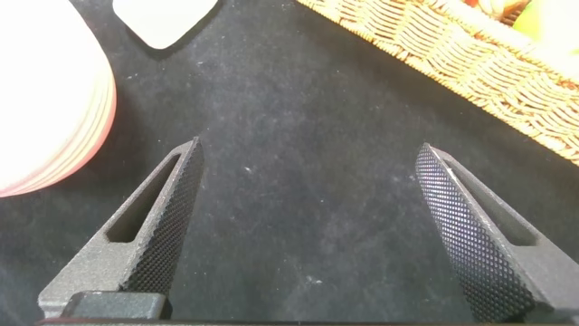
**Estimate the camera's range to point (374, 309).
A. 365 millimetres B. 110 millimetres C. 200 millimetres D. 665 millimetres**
C. 200 millimetres

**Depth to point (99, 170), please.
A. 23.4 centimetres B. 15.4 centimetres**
A. 23.4 centimetres

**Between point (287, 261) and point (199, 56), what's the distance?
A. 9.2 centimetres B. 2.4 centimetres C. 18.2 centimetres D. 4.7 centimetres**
C. 18.2 centimetres

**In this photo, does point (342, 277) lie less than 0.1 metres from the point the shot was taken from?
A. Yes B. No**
B. No

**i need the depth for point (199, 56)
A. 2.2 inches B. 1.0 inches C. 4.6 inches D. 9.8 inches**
D. 9.8 inches

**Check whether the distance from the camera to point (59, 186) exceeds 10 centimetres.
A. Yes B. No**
A. Yes

